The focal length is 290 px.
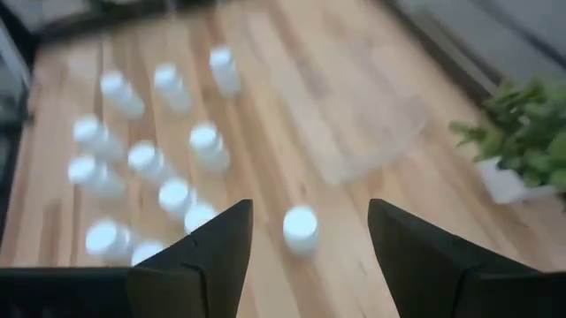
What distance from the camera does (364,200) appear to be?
1.241 ft

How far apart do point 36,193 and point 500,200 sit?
0.65 metres

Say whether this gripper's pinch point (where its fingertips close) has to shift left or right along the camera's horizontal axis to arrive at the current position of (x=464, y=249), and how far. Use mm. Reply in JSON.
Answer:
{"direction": "right", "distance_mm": 31}

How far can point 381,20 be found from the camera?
558mm

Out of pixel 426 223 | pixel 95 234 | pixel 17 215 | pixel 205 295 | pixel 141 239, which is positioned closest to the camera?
pixel 205 295

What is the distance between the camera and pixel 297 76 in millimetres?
504

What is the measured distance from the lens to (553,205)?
1.149 ft

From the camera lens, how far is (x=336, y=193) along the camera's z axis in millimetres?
387

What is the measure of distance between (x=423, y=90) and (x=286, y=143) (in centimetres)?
23.8

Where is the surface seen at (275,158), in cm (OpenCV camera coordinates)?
(-1.2, -0.3, 42.4)

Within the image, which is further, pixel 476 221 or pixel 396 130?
pixel 396 130

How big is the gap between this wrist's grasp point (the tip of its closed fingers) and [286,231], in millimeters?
197

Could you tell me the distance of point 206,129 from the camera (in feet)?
1.23

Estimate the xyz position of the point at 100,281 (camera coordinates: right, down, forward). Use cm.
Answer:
(-2.3, 1.5, 3.5)

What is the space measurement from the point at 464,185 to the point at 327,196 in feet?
0.59

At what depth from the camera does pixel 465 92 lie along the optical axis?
45.1 centimetres

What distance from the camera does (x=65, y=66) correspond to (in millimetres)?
583

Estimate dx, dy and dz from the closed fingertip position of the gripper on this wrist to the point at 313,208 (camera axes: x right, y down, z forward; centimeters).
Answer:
(2.8, 4.5, 27.0)

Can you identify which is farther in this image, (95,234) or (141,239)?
(141,239)

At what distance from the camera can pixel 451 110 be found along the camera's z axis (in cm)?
43.7

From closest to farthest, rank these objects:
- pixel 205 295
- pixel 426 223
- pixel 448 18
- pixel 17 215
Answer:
pixel 205 295 < pixel 426 223 < pixel 17 215 < pixel 448 18

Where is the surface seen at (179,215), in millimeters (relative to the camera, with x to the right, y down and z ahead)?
(-127, 67, 348)

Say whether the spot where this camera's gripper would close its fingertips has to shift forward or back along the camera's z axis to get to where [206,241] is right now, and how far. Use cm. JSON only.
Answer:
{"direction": "back", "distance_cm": 3.9}

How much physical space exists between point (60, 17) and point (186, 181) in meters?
0.54

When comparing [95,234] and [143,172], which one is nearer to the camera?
[95,234]

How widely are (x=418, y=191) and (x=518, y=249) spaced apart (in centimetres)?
12.3

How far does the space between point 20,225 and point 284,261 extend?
1.258ft
